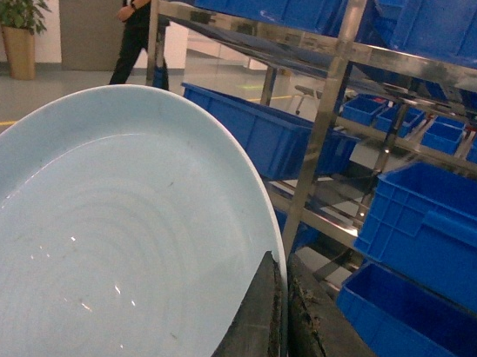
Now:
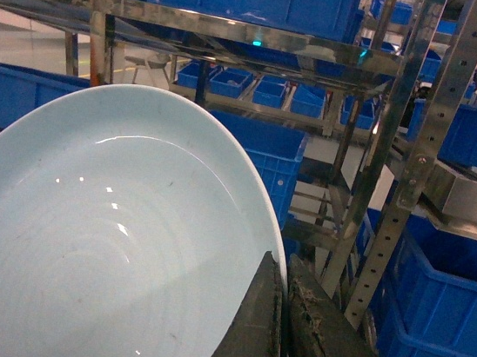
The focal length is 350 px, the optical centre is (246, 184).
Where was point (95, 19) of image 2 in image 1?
[335, 64]
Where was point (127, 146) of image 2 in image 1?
moved
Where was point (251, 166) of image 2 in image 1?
moved
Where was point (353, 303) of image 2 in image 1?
out of view
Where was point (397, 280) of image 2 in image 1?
out of view
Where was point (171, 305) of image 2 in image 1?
moved
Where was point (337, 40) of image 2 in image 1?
out of view
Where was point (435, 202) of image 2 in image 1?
out of view
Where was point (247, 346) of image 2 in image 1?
on the gripper
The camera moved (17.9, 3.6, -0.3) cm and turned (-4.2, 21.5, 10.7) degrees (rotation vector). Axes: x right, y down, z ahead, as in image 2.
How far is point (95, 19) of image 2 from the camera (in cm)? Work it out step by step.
Same point in image 1: (335, 64)
Lens distortion: small
With the camera's turn undone = (335, 64) rotated by (4.2, -21.5, -10.7) degrees = (176, 34)
Shift in x = 176 - 95 = 81 px
Pixels from centre = 176 - 246 = -70 px
Depth = (focal length × move right - pixels from centre × move ahead) / shift = (350 × 17.9 - (-70) × (-0.3)) / 81 = (6265 - 21) / 81 = 6244 / 81 = 77.1 cm
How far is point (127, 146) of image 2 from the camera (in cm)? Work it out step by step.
Same point in image 1: it moved, so can't triangulate
Depth ≈ 15.0 cm
